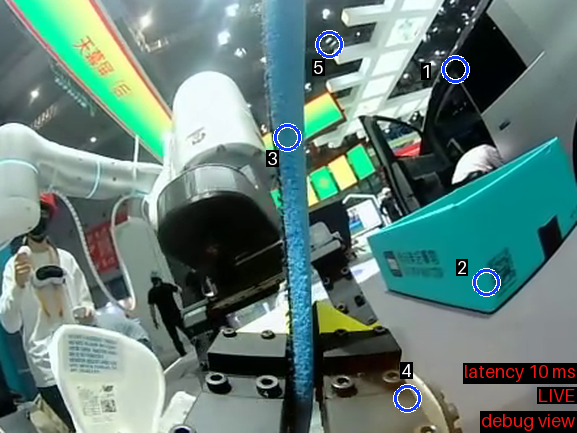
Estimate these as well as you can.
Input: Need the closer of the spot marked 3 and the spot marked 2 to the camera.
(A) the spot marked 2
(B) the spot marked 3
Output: B
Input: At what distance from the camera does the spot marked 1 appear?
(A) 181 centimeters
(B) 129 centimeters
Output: A
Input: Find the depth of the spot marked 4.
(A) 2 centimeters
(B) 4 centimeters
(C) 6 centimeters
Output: C
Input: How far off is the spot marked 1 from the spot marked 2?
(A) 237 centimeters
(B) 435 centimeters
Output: A
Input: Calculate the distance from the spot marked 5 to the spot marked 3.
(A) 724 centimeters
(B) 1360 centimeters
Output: A
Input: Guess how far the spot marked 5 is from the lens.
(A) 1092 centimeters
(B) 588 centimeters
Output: B
